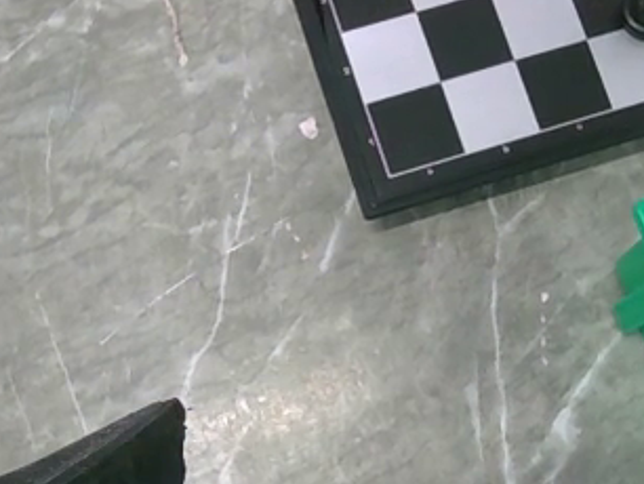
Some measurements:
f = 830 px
direct distance the surface at (198, 13)–the surface at (121, 428)	31.7 cm
depth gap the surface at (55, 28) vs the surface at (600, 445)	7.2 cm
the surface at (198, 13) camera depth	41.7 cm
d(the surface at (55, 28), the surface at (600, 445))	31.9 cm
camera depth of the surface at (640, 125)	36.5 cm
the surface at (310, 398) observed depth	36.6 cm
the surface at (121, 428) z distance from camera	13.2 cm
the surface at (236, 274) distance to camera	38.3 cm
